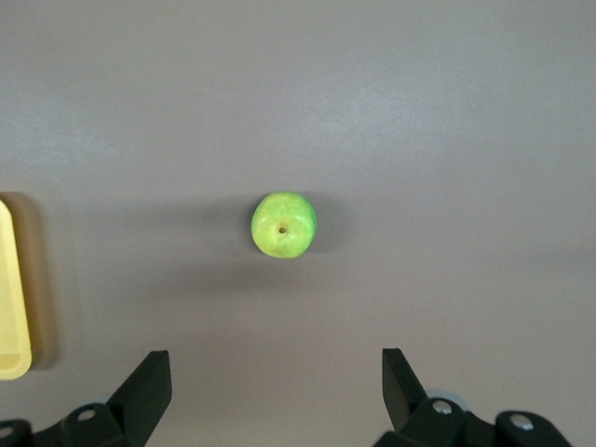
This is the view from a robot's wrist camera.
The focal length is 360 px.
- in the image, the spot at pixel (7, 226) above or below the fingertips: above
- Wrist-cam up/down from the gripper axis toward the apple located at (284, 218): up
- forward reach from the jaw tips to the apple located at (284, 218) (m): 0.260
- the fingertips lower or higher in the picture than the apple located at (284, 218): lower
